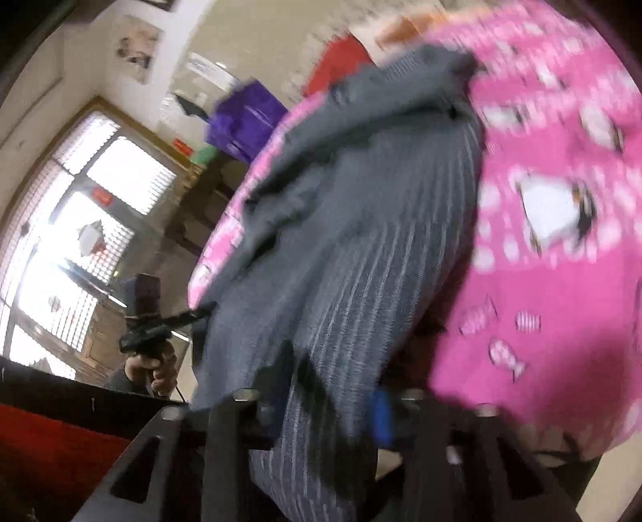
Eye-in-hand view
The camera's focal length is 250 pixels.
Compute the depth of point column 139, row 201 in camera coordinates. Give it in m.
Roughly 1.894 m
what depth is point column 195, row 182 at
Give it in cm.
Roughly 167.0 cm
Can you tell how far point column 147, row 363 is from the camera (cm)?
Roughly 26.1 cm
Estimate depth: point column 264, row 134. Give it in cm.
Roughly 78.9 cm
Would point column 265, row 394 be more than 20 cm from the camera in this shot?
No
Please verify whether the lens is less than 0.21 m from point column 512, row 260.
Yes
